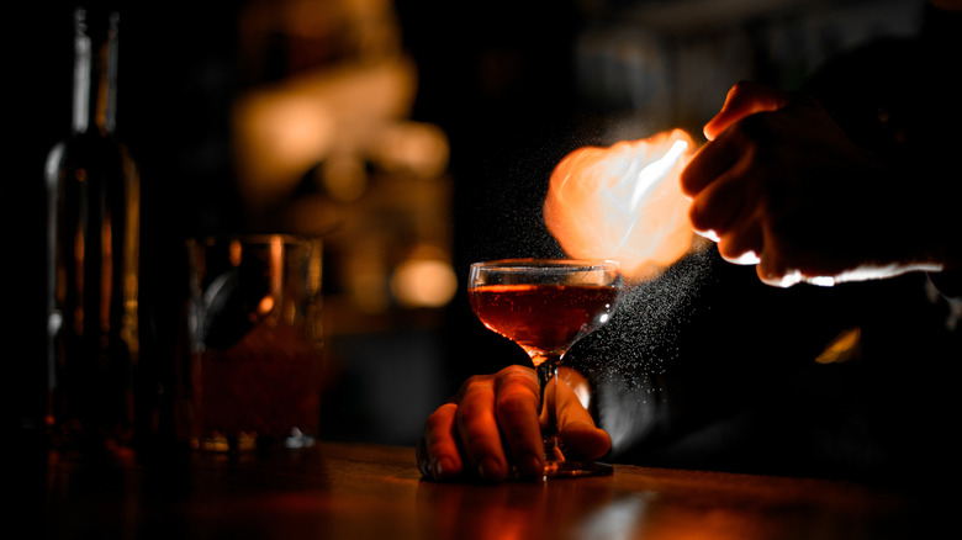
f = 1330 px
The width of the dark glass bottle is 6.4 cm.
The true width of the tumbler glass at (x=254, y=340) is 8.9 cm.
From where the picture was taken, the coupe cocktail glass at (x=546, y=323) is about 77.5 cm away.
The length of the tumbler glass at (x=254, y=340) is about 14.4 cm.
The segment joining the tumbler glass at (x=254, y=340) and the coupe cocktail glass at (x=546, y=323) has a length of 22.6 cm.
